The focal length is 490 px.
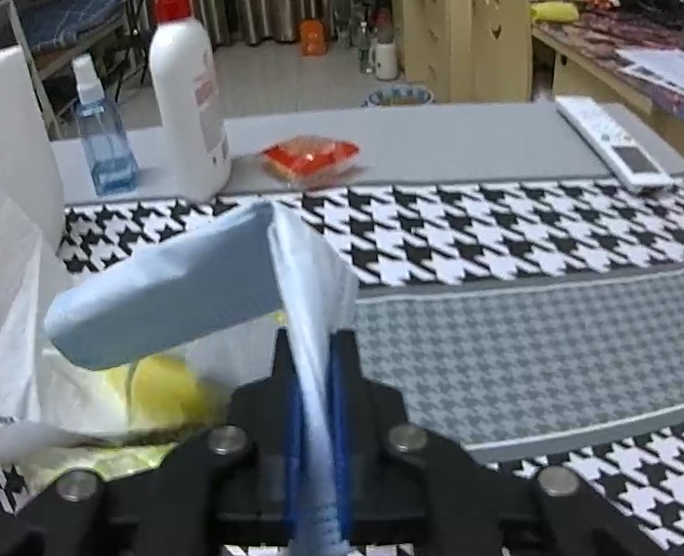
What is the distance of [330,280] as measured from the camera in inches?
4.72

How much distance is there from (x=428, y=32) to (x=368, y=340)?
1.976m

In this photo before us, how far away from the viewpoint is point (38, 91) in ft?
5.901

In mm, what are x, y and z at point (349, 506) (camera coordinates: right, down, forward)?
(2, 35, 70)

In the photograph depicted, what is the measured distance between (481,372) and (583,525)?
202mm

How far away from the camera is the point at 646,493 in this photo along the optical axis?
0.614ft

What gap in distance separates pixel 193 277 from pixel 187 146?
26.3cm

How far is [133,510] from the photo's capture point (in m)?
0.066

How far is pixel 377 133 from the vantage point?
1.560ft

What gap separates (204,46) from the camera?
327 mm

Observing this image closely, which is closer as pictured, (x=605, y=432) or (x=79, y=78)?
(x=605, y=432)

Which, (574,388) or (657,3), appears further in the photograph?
(657,3)

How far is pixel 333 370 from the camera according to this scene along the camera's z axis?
10.0 cm

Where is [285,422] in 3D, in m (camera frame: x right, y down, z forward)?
(-0.010, 0.026, 0.084)

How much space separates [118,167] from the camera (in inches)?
16.05

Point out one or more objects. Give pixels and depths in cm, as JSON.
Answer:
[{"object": "white pump bottle", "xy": [190, 105], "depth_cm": 34.0}, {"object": "light blue face mask", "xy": [170, 305], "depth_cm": 13.8}, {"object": "red packet", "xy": [310, 157], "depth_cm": 39.6}, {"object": "white remote", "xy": [613, 141], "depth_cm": 40.9}, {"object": "blue spray bottle", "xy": [106, 137], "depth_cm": 38.8}, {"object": "houndstooth cloth", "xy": [514, 233], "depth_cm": 34.3}]

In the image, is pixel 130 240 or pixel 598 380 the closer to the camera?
pixel 598 380

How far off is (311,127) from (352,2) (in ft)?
9.938
